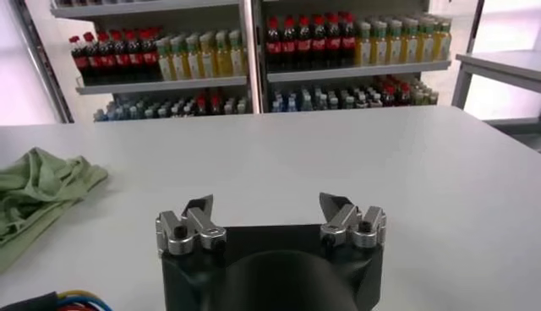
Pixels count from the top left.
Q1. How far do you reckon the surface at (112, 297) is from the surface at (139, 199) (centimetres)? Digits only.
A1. 15.5

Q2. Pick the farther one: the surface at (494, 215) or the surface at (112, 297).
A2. surface at (494, 215)

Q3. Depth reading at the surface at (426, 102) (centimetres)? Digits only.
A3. 145.2

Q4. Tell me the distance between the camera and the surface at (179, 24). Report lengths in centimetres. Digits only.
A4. 159.5

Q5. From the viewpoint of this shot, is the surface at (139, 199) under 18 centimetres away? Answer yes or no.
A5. No

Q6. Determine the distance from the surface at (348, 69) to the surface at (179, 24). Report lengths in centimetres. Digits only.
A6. 99.1

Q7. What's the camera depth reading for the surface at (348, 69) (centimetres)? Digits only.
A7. 134.9

